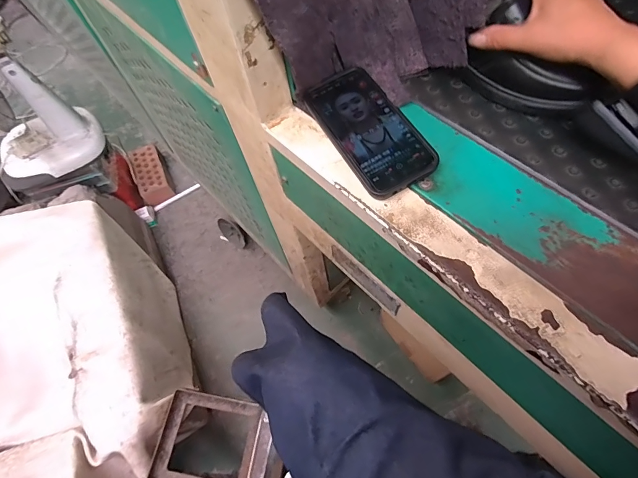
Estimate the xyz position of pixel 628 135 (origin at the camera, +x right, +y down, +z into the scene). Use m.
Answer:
(0.304, -0.102, 0.344)

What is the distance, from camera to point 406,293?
0.45 meters

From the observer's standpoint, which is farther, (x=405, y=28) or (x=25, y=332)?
(x=25, y=332)

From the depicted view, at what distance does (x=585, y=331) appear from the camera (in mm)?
301

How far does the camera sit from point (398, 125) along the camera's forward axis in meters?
0.38

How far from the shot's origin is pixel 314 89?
0.42 meters

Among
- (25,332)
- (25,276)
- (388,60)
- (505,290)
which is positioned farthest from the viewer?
(25,276)

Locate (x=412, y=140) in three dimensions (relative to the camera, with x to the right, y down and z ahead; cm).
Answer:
(9.8, -10.4, 37.3)

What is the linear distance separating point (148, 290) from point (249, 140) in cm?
76.5

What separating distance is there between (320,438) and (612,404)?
291 millimetres

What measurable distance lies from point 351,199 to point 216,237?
1.07m

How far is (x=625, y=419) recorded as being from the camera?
0.904ft

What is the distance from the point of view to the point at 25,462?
2.609 feet

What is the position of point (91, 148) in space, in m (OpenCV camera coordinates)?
(-0.696, -0.282, 1.140)

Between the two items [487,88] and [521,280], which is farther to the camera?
[487,88]

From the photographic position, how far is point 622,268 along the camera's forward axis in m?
0.31

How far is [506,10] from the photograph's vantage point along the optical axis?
1.248ft

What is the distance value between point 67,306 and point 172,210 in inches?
22.67

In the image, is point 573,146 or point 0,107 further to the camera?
point 0,107

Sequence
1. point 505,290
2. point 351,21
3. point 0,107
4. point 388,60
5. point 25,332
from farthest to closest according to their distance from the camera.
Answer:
1. point 25,332
2. point 0,107
3. point 388,60
4. point 351,21
5. point 505,290

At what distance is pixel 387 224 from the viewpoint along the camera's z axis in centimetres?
35.8

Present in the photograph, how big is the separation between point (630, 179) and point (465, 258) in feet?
0.69

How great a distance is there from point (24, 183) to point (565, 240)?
4.495 ft
